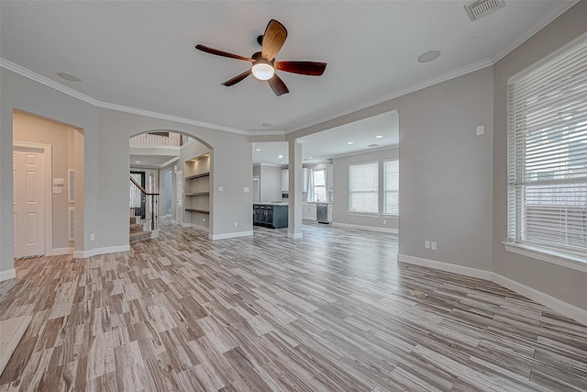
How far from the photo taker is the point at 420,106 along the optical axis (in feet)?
12.1

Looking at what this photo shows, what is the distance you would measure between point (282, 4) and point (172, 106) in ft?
10.9

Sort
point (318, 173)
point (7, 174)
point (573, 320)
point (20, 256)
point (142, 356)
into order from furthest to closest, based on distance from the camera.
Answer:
point (318, 173) > point (20, 256) > point (7, 174) > point (573, 320) > point (142, 356)

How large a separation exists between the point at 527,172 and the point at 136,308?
177 inches

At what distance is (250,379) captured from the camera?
144 cm

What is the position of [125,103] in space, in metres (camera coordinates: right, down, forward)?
(-3.19, -1.76, 4.44)

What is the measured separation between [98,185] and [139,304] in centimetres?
317

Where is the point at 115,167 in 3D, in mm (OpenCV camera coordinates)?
(-3505, -559, 4598)

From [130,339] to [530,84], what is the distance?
4695mm

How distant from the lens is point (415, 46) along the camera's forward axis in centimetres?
273

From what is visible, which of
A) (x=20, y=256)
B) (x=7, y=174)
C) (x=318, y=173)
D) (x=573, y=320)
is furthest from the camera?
(x=318, y=173)

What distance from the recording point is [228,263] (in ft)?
12.7

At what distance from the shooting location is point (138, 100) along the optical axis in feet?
14.0

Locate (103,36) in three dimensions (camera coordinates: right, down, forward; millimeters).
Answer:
(-2062, -1729, 2535)

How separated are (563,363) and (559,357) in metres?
0.06

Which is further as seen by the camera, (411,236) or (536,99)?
(411,236)

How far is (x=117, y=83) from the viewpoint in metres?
3.61

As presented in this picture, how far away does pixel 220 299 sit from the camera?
2555 mm

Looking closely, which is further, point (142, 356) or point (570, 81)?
point (570, 81)

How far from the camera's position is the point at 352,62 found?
10.0 feet

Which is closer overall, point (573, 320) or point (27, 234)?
point (573, 320)

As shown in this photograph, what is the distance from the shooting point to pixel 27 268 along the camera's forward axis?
3.59 m

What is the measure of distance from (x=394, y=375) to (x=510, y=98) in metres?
3.35
